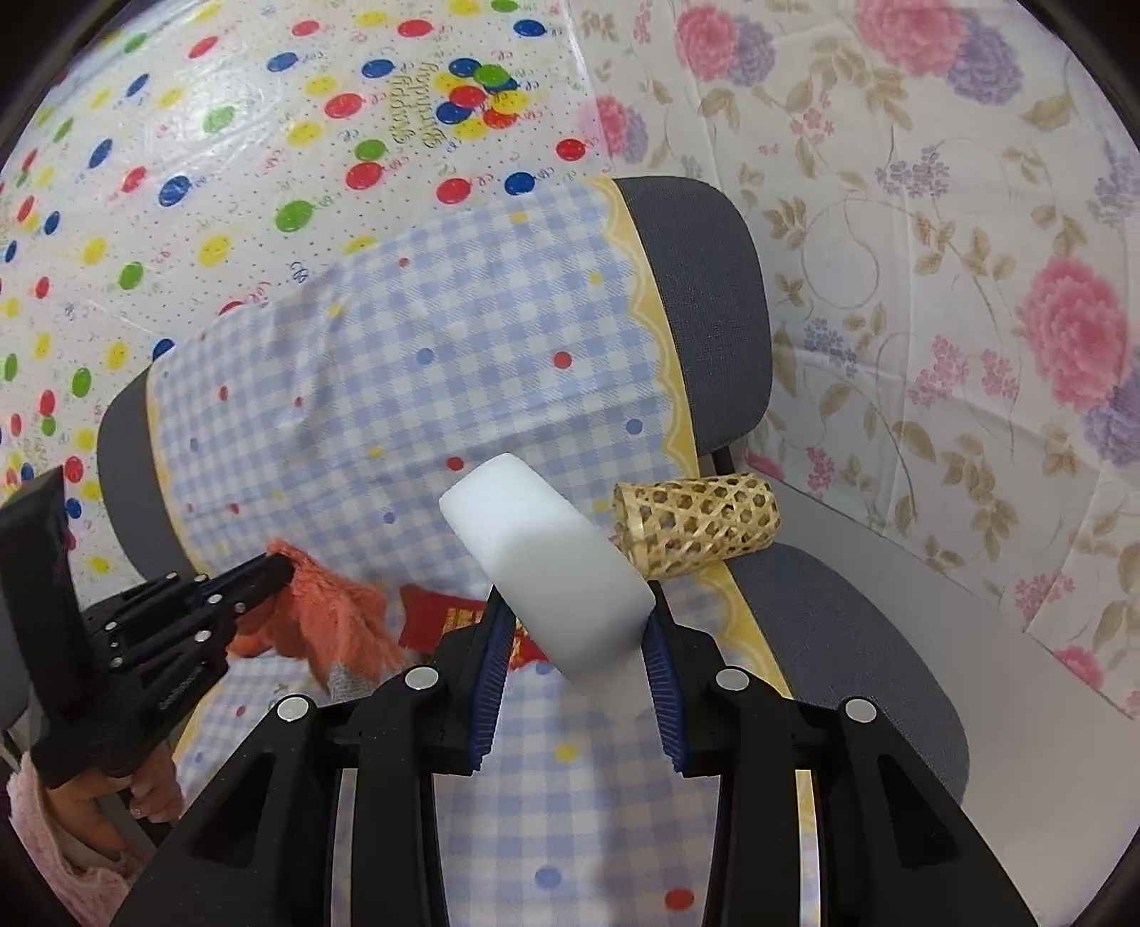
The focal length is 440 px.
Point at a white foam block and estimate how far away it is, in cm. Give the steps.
Pixel: (548, 562)
Endpoints: (503, 597), (598, 527)
Apparent size = sqrt((598 - 503)^2 + (597 - 527)^2) = 118 px
True size ≈ 3.1 cm
Distance = focal length * true size / apparent size = 440 * 3.1 / 118 = 11.6 cm
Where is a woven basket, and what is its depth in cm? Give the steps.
Pixel: (695, 524)
Endpoints: (693, 478), (700, 568)
Apparent size = sqrt((700 - 693)^2 + (568 - 478)^2) = 90 px
True size ≈ 7.5 cm
Distance = focal length * true size / apparent size = 440 * 7.5 / 90 = 36.7 cm
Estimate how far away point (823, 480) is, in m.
0.473
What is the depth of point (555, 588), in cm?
10.8
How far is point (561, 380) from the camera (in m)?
0.363
